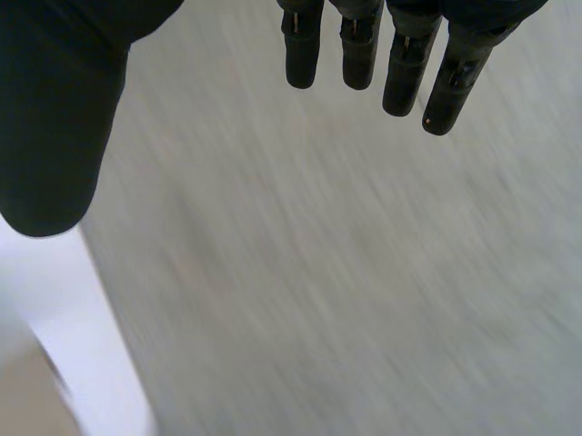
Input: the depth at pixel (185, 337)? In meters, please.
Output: About 0.56 meters
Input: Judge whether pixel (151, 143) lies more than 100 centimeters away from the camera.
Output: No
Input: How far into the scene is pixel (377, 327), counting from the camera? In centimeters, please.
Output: About 57 centimeters
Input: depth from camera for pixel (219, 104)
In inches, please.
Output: About 22 inches
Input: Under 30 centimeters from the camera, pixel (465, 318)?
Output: No
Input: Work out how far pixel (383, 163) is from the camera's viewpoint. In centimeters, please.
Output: About 57 centimeters
